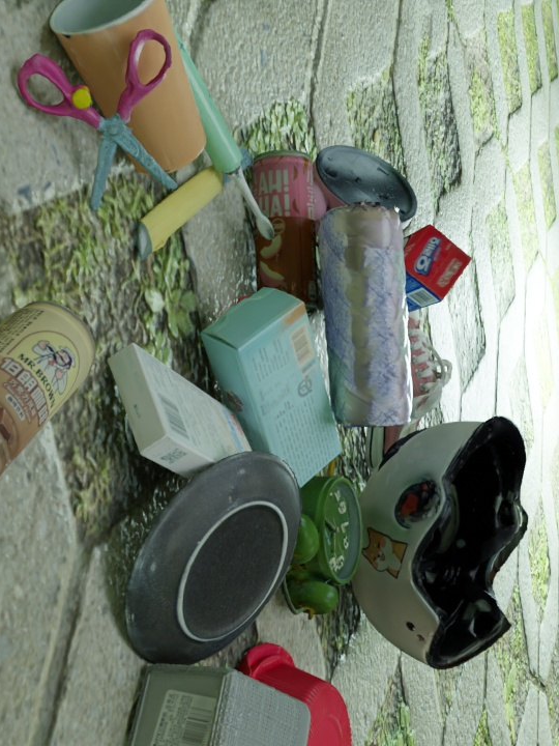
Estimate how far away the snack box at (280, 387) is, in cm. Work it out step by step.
Opposite edges: (246, 297), (305, 484)
Real size parallel to the image plane ≈ 16.6 cm
Size in the image = √((305 - 246)² + (484 - 297)²) = 196 px
Focal length ≈ 950 px
Depth = focal length × real size / size in the image = 950 × 16.6 / 196 = 80.5 cm
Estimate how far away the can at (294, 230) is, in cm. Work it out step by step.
Opposite edges: (299, 153), (311, 310)
Real size parallel to the image plane ≈ 14.8 cm
Size in the image = √((311 - 299)² + (310 - 153)²) = 157 px
Depth = focal length × real size / size in the image = 950 × 14.8 / 157 = 89.6 cm
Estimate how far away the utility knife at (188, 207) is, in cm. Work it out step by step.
Opposite edges: (139, 259), (228, 176)
Real size parallel to the image plane ≈ 10.1 cm
Size in the image = √((228 - 139)² + (259 - 176)²) = 122 px
Depth = focal length × real size / size in the image = 950 × 10.1 / 122 = 78.6 cm
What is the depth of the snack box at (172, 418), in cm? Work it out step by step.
Opposite edges: (111, 357), (248, 452)
Real size parallel to the image plane ≈ 12.4 cm
Size in the image = √((248 - 111)² + (452 - 357)²) = 167 px
Depth = focal length × real size / size in the image = 950 × 12.4 / 167 = 70.5 cm
